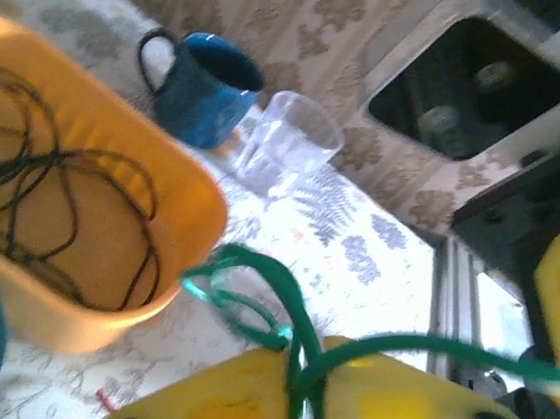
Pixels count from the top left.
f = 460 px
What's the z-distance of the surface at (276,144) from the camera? 45 cm.
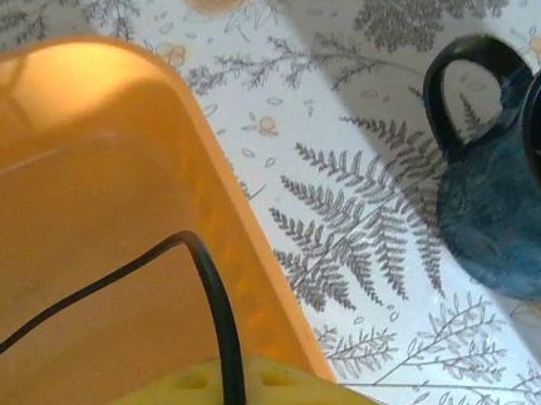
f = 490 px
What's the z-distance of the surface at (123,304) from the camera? 22 cm.
